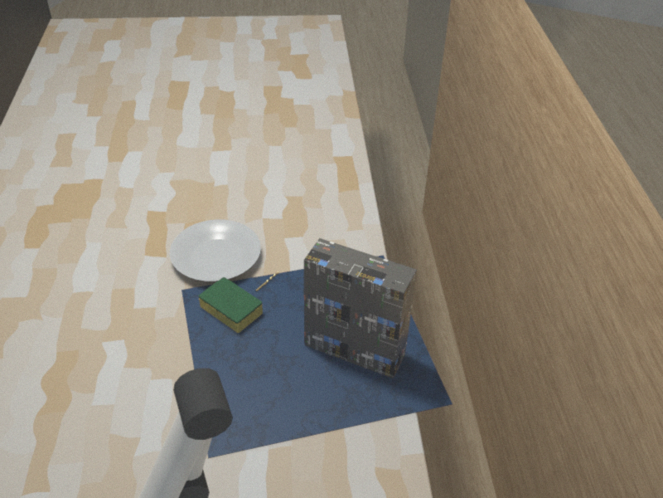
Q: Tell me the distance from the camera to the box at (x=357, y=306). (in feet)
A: 3.9
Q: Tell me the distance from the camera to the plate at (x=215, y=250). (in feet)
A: 4.9
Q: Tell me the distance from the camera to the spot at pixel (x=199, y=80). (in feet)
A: 6.5
